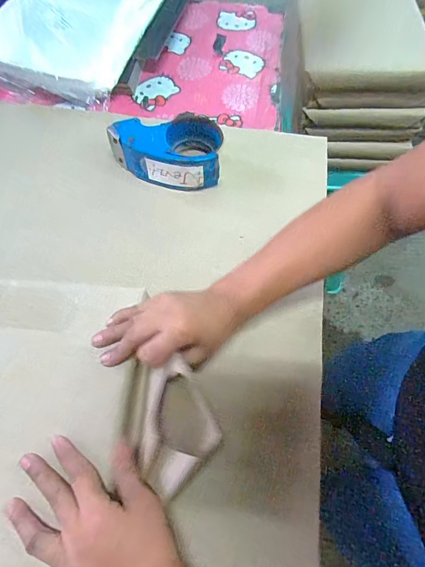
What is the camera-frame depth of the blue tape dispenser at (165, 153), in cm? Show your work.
Edge pixels: (108, 139), (223, 139)
Physical size across the line of sight: about 16.3 cm
Size in pixels = 223 - 108 = 115 px
Focal length: about 340 px
Depth = focal length * physical size / size in pixels = 340 * 16.3 / 115 = 48.2 cm
